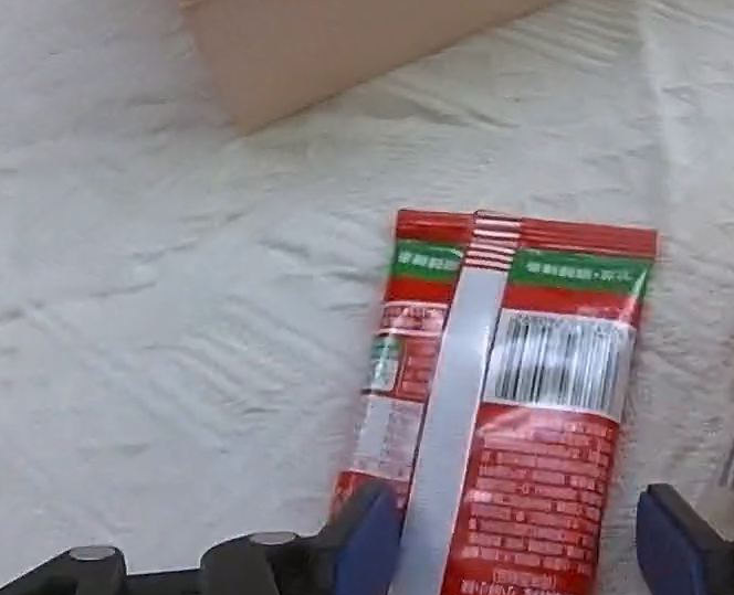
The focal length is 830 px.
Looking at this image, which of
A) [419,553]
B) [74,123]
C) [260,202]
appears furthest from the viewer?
[74,123]

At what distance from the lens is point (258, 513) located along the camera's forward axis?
0.588 feet

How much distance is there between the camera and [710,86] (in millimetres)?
209

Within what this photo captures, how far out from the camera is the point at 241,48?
20.8 centimetres

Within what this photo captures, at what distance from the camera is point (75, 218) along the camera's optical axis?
0.766 feet

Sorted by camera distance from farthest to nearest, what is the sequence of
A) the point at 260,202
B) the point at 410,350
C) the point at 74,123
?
the point at 74,123 > the point at 260,202 > the point at 410,350

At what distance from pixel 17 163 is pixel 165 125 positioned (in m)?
0.054

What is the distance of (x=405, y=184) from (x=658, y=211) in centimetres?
6.5

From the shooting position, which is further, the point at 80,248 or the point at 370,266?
the point at 80,248

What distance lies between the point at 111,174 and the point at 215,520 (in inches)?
4.39

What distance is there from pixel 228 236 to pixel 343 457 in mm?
70

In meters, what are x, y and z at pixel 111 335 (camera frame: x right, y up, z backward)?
(-0.068, -0.009, -0.211)

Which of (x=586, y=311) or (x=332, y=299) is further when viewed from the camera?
(x=332, y=299)

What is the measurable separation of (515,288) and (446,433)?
3.7 cm

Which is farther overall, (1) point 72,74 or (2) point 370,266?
(1) point 72,74

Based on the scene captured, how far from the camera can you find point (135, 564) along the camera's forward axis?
17.9 cm

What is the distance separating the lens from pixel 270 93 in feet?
0.735

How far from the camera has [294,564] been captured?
97 millimetres

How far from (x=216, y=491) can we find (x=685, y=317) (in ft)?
0.375

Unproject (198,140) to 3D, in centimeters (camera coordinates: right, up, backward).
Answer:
(-5.0, 4.5, -23.7)

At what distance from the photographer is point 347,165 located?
0.221m

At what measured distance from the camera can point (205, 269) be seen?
8.43 inches

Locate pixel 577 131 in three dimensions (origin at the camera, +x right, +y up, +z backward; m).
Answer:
(0.055, 0.044, -0.211)
